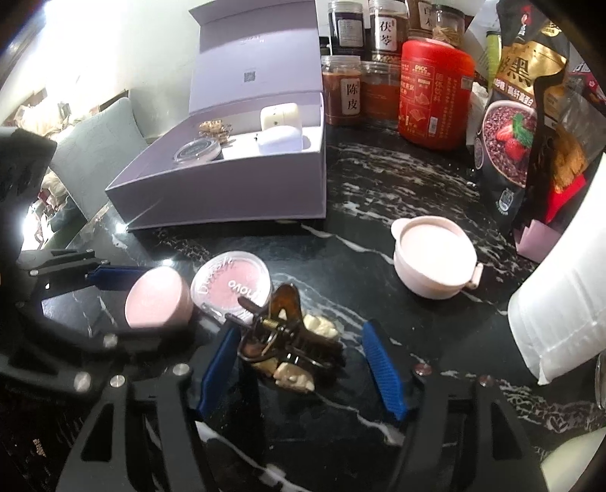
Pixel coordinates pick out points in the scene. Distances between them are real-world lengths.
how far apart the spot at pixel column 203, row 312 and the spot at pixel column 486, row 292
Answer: 19.9cm
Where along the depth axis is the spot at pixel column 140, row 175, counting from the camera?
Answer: 22.1cm
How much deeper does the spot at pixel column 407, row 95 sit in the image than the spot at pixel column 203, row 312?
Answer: 7.9cm
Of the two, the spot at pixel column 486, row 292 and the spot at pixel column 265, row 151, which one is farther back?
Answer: the spot at pixel column 265, row 151
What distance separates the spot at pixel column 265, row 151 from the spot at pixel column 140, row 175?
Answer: 16.0cm
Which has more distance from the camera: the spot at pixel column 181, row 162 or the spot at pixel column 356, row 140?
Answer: the spot at pixel column 356, row 140
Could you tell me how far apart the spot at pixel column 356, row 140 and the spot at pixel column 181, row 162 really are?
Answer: 22.5cm
